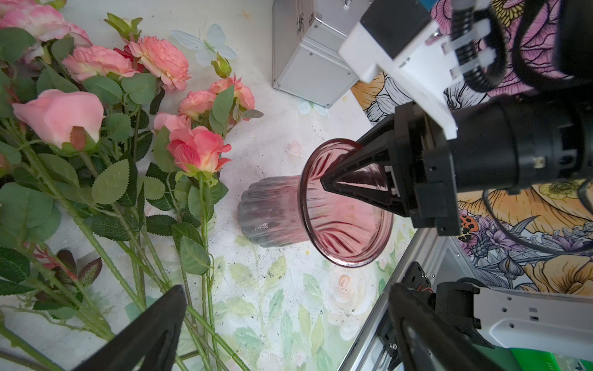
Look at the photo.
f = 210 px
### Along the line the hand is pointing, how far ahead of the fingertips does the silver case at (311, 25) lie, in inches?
13.6 in

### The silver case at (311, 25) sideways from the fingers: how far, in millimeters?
right 35 mm

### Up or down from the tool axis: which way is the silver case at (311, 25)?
up

